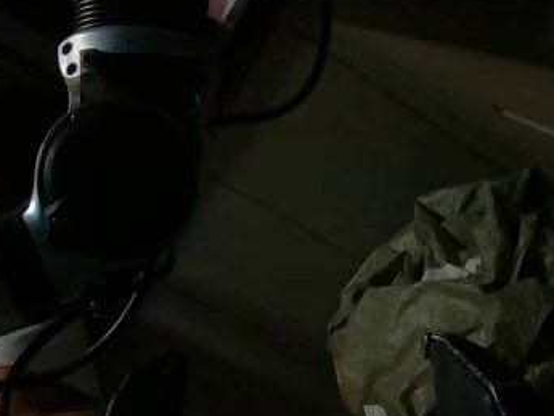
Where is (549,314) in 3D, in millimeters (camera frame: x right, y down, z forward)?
(347, 135, 826)

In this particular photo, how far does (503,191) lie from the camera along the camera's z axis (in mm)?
930

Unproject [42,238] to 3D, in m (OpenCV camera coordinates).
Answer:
(-0.097, 0.012, 0.264)

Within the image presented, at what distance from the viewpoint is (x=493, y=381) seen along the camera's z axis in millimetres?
88

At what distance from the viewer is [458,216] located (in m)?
1.001

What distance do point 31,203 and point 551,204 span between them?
32.11 inches

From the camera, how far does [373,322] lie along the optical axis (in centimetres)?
99.4

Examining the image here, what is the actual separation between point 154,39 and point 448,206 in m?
0.897

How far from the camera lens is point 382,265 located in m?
1.113

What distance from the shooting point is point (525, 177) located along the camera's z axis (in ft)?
3.039

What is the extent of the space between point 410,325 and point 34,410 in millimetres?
580

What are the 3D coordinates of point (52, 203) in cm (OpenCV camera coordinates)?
(-8.7, -0.2, 24.9)

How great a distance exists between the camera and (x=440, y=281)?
2.973 feet

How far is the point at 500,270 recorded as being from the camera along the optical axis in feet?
2.881

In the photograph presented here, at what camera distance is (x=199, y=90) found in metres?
0.281
